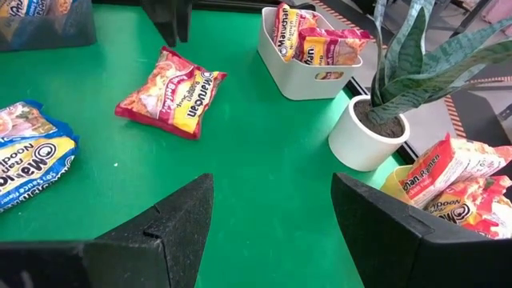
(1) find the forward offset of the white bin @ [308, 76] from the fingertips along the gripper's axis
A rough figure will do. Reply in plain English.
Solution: 343mm more.
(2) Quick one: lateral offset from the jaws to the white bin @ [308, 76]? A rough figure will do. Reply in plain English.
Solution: I'd say 75mm to the right.
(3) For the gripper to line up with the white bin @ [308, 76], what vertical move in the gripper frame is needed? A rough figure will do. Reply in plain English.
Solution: A correction of 8mm up.
